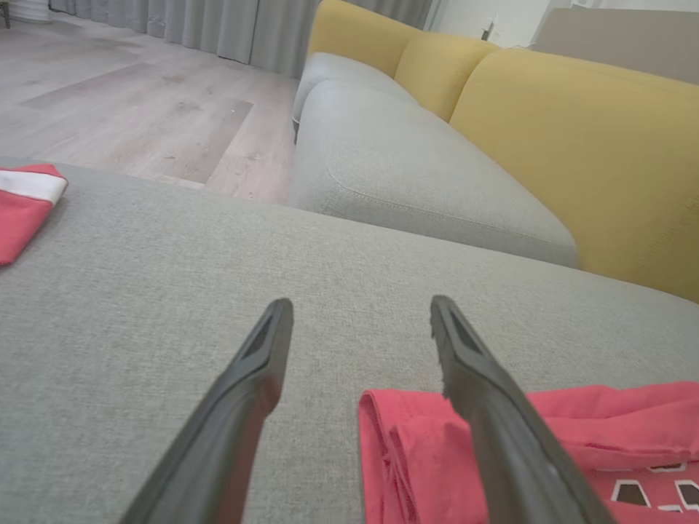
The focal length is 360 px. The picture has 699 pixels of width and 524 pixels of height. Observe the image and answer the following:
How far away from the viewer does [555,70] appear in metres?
0.998

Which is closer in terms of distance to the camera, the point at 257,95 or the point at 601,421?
the point at 601,421

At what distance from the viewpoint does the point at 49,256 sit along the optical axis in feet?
0.724

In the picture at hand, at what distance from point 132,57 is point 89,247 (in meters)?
2.723

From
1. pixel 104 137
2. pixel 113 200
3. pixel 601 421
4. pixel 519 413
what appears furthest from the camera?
pixel 104 137

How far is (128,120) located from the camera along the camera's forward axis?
1427 mm

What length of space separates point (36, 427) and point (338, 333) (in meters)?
0.151

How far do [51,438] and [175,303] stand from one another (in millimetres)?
90

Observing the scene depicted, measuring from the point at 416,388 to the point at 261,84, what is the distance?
118.24 inches

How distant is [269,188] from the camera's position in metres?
1.277

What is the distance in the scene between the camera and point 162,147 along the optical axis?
1315 millimetres

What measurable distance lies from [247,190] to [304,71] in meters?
1.077

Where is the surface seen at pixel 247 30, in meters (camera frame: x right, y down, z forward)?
(-0.892, -2.029, 3.171)

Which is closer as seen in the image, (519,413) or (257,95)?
(519,413)

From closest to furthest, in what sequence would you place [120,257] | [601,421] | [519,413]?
[519,413] → [601,421] → [120,257]

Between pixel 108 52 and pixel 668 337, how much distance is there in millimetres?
2971

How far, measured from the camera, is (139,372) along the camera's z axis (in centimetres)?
17.1

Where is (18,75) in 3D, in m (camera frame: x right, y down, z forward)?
(-1.398, -0.792, 1.492)

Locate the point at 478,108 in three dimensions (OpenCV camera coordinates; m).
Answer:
(0.489, -0.583, 1.349)

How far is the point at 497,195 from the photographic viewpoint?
0.707m

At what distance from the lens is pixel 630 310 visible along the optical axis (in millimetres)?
390

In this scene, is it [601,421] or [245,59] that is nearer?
[601,421]

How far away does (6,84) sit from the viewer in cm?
138.4
